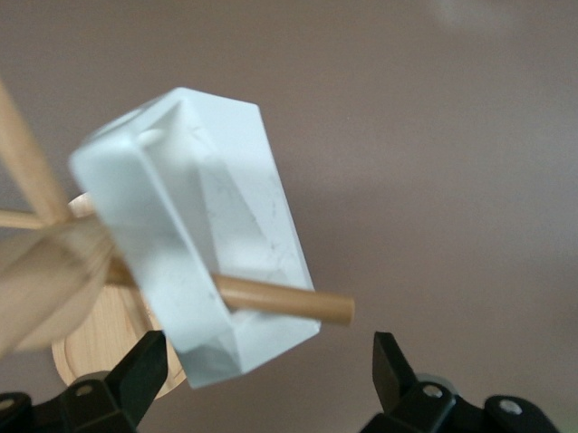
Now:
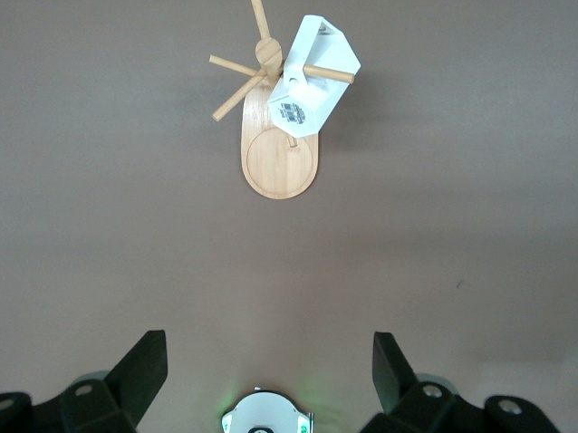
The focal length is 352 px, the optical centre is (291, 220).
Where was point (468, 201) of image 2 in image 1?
[414, 329]
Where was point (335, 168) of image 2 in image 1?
hidden
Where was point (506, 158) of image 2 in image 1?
[445, 267]
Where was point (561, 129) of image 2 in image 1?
[488, 224]
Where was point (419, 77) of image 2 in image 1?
[335, 177]
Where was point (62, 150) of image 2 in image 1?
out of view
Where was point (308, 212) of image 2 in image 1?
[197, 407]
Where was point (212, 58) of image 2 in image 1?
out of view
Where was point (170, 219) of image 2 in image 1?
out of view
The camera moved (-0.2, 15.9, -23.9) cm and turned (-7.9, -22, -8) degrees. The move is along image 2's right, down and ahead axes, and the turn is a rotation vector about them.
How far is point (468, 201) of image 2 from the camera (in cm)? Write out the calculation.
Same point in image 1: (414, 329)
Lens distortion: small
Corrected for the turn = (414, 329) rotated by (7.9, 22, 8) degrees = (571, 326)
Shift in y = 326 - 201 = 125 px
Pixels from centre = 326 - 220 = 106 px
Depth = (focal length * move down - pixels from centre * move ahead) / shift = (352 * 15.9 - 106 * (-23.9)) / 125 = (5596.8 - (-2533.4)) / 125 = 8130.2 / 125 = 65.0 cm
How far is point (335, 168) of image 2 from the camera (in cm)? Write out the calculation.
Same point in image 1: hidden, so can't triangulate
Depth ~ 64.2 cm
